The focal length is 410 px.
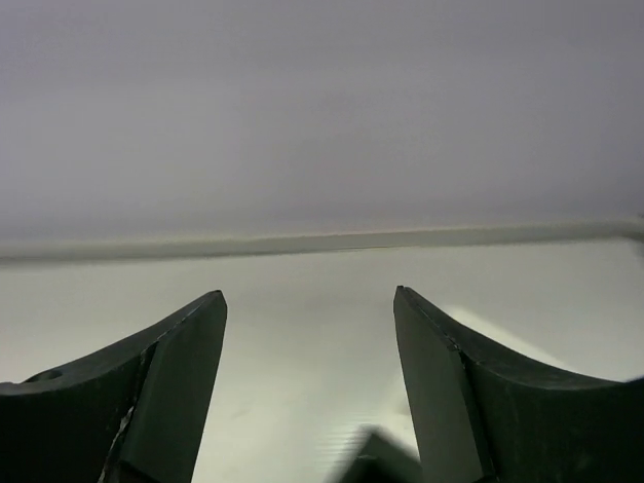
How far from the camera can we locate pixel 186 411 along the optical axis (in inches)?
4.18

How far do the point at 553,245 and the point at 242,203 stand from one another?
1.230ft

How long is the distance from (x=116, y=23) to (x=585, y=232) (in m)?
0.542

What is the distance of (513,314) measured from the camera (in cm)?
42.3

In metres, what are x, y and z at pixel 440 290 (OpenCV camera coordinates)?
(0.131, 0.054, 0.450)

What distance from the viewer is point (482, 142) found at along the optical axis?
0.424 metres

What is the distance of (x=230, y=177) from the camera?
1.544 ft

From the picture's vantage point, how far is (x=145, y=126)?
1.386 ft

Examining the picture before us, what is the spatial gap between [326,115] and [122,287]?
0.318 metres

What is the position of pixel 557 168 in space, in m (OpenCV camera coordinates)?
(0.261, -0.081, 0.445)

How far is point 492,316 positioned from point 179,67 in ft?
1.298

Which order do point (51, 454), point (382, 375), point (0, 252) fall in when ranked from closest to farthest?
point (51, 454) < point (382, 375) < point (0, 252)

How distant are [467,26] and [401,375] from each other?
0.319 m

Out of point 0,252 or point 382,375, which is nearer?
point 382,375

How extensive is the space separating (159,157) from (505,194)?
0.401m

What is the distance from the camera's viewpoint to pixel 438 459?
0.308 feet

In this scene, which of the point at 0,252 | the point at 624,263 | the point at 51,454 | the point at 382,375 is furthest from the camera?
the point at 0,252

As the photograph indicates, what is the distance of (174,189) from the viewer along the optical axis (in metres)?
0.488

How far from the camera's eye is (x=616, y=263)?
44.9cm

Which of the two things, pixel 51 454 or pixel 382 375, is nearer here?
pixel 51 454

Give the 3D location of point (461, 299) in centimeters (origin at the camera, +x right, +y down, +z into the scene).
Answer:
(15.2, 6.3, 44.0)

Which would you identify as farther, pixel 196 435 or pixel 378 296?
pixel 378 296

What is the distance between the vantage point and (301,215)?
513mm
